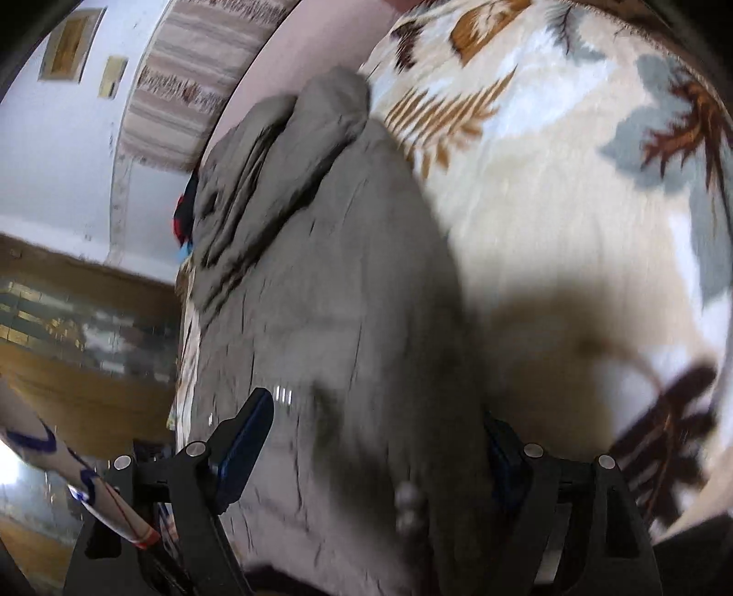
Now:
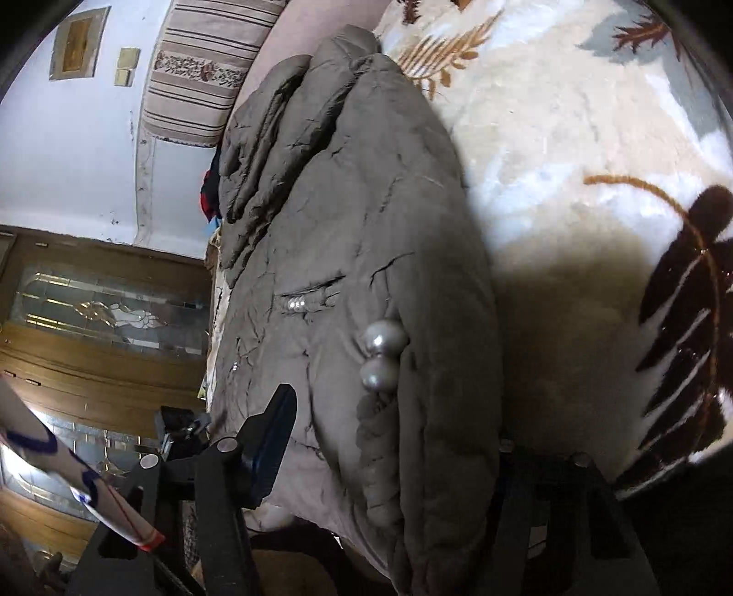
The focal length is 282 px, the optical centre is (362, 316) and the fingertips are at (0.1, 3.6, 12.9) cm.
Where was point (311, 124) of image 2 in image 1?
[291, 186]
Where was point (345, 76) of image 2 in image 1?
[331, 137]
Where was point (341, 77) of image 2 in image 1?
[327, 138]
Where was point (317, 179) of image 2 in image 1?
[296, 248]
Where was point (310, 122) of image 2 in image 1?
[291, 183]
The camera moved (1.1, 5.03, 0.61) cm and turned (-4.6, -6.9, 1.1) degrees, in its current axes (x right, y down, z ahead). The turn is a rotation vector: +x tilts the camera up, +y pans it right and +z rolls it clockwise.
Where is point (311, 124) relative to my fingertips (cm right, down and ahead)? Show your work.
Same point in image 1: (291, 186)
Lens distortion: too large to triangulate
Depth by eye ≈ 23.4 cm
Right of the camera ≈ -5.1 cm
Down from the camera ≈ -19.3 cm
From the fingertips = (right, down, depth) - fingertips = (-5.1, -19.3, 23.4) - (0.1, 3.6, 12.9) = (-5.2, -22.9, 10.5) cm
Between the fingers? no
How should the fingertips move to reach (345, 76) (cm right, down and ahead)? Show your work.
Same point in image 1: (331, 137)
Lens distortion: too large to triangulate
Depth by eye ≈ 18.8 cm
Right of the camera ≈ -1.5 cm
Down from the camera ≈ -21.9 cm
From the fingertips = (right, down, depth) - fingertips = (-1.5, -21.9, 18.8) - (0.1, 3.6, 12.9) = (-1.6, -25.5, 5.9) cm
Between the fingers? no
